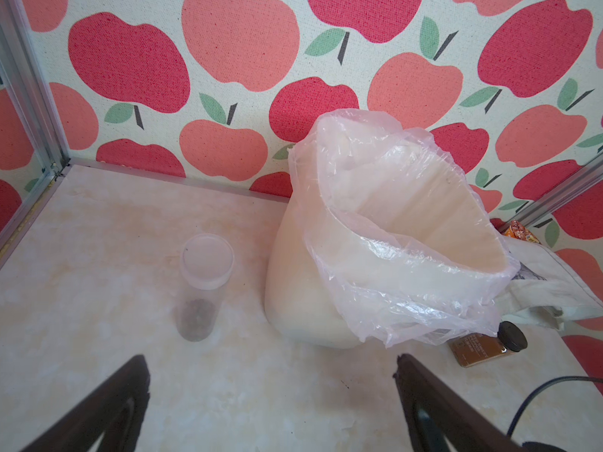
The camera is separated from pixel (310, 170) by 25.5 centimeters.
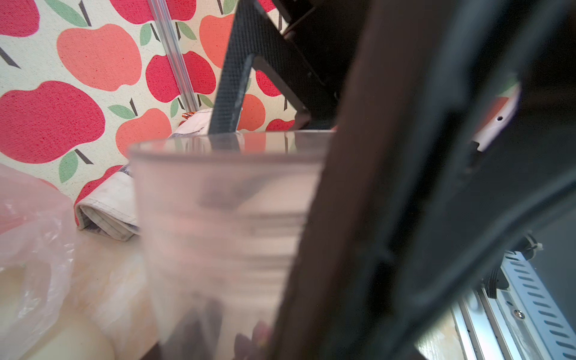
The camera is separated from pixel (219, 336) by 6.3 centimeters.
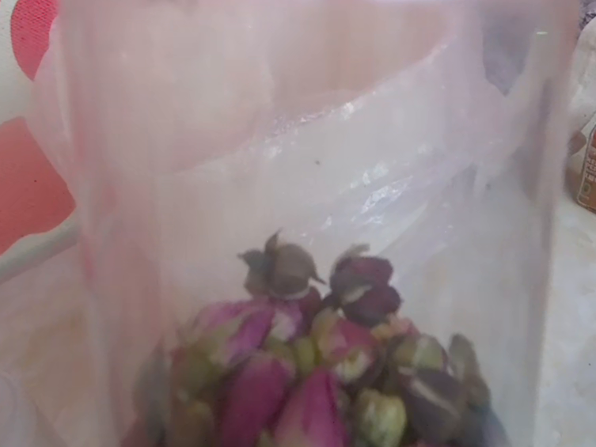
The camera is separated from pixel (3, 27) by 46.6 centimeters.
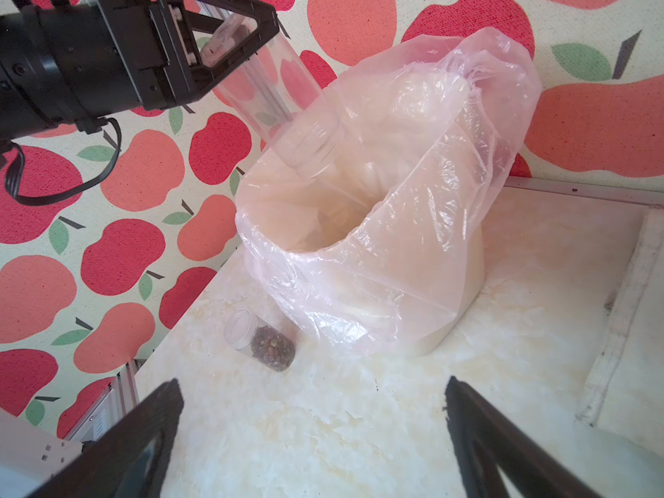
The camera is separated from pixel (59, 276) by 55.3 centimeters.
